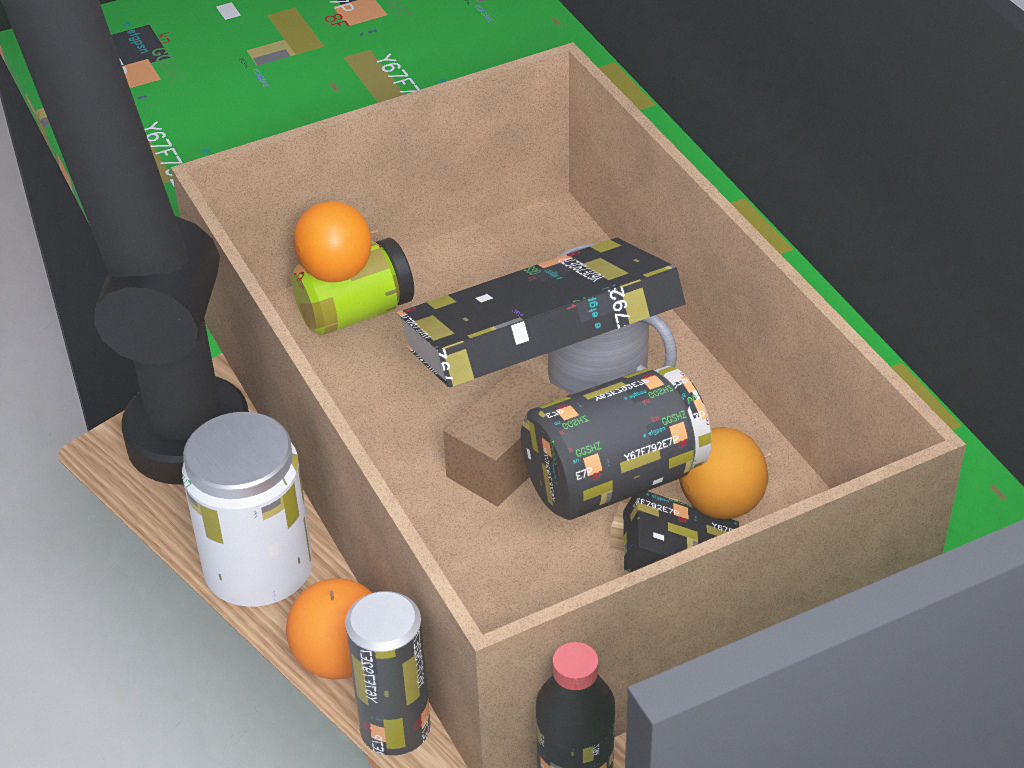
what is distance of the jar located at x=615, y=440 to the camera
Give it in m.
1.34
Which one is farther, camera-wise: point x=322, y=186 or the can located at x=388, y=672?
point x=322, y=186
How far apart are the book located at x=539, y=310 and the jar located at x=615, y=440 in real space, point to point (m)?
0.13
